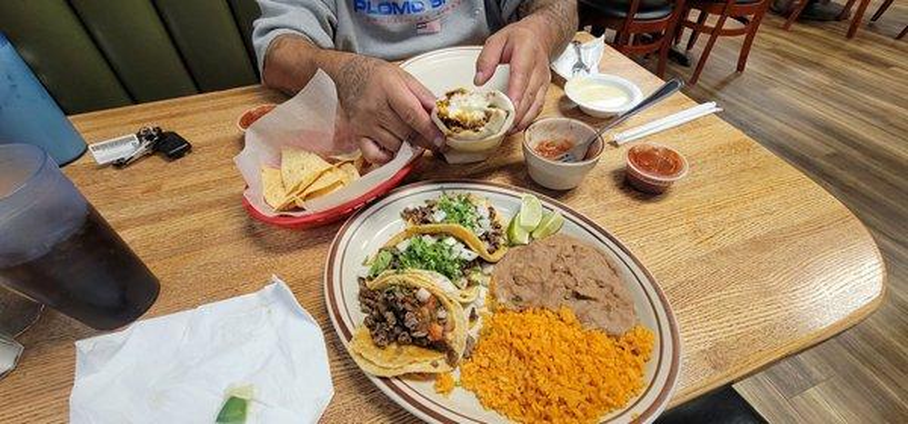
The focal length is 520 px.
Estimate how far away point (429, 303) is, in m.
0.487
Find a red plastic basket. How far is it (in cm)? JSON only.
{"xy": [336, 209], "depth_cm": 56.5}
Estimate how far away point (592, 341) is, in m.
0.469
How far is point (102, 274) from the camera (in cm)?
46.4
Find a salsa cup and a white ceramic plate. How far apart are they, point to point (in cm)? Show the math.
Salsa cup: at (554, 167), depth ≈ 58.9 cm
White ceramic plate: at (453, 70), depth ≈ 78.5 cm
Offset across the image ≈ 20.2 cm
Depth offset = 78.5 − 58.9 = 19.6 cm
Distance = √(offset across the image² + depth offset²) = √(20.2² + 19.6²) = 28.1 cm
